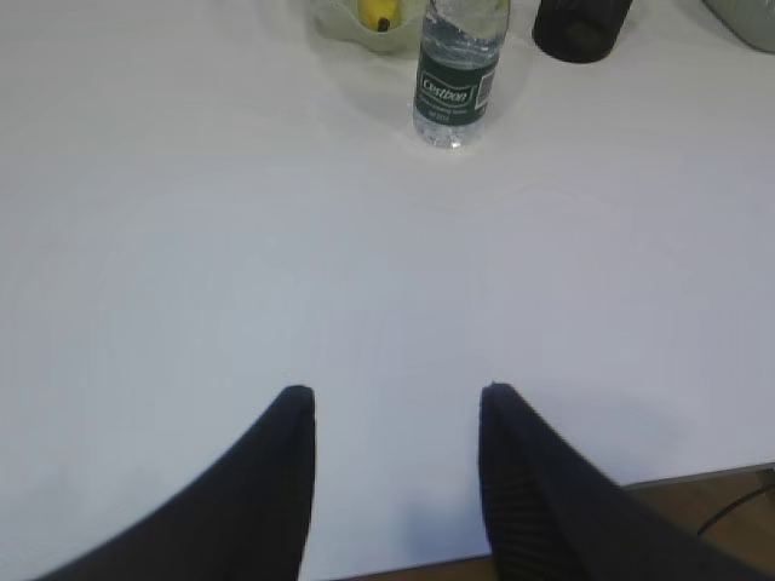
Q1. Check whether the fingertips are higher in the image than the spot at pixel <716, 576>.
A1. Yes.

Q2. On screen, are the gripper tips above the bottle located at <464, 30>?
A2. No.

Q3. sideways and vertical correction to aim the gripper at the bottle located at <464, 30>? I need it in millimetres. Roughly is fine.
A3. I'd say 48 mm to the right and 79 mm up.

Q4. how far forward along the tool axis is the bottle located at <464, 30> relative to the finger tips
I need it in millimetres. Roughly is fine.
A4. 339 mm ahead.

